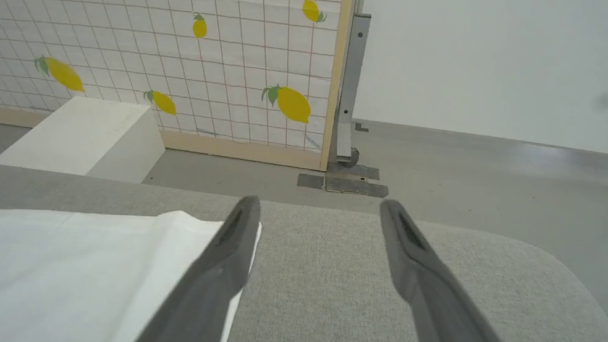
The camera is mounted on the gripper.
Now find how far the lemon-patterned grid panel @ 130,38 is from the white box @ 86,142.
That's roughly 25.3 cm.

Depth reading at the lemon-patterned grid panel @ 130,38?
It's 68.0 cm away.

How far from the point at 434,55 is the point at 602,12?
Roughly 37.2 cm.

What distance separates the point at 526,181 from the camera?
I'd estimate 89.4 cm.

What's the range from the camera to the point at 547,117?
The camera is 84.2 cm from the point at 547,117.

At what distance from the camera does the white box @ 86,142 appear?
67.9 cm, roughly.

